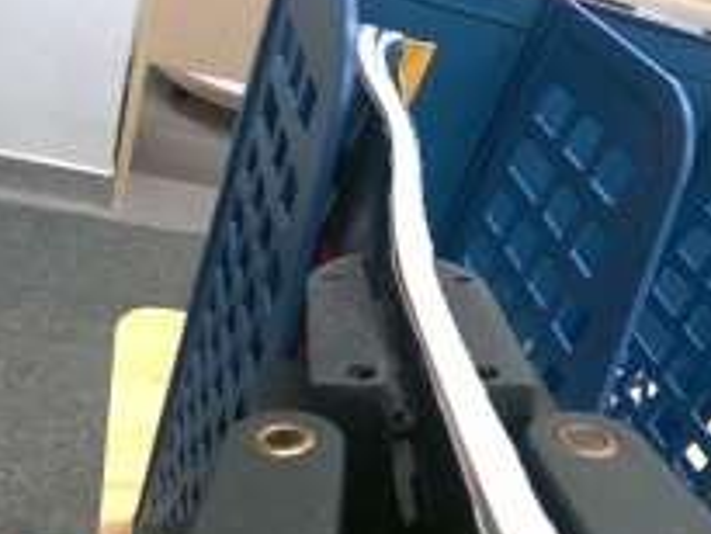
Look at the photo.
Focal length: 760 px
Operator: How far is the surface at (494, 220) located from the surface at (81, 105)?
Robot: 53.5 inches
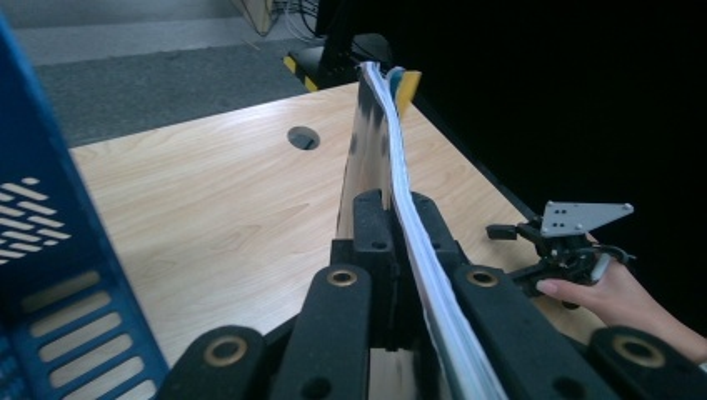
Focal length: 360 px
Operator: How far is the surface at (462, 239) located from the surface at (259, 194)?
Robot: 11.5 inches
